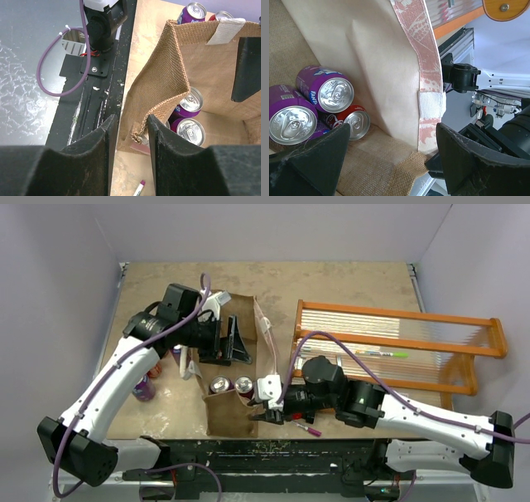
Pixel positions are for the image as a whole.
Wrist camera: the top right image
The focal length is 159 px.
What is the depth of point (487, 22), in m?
0.647
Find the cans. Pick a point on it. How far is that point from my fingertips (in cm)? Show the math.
Where the fingertips would meet: at (392, 126), depth ≈ 14.8 cm
Cans: at (331, 88), depth ≈ 22.7 cm
Forward = object depth − fingertip depth = 22.7 − 14.8 = 7.9 cm
Right of the fingertips ≈ -9.3 cm
Down from the fingertips ≈ -4.0 cm
Total distance = √(forward² + right² + down²) = √(7.9² + (-9.3)² + (-4.0)²) = 12.8 cm
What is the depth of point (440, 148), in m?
0.135
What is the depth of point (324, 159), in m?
0.096
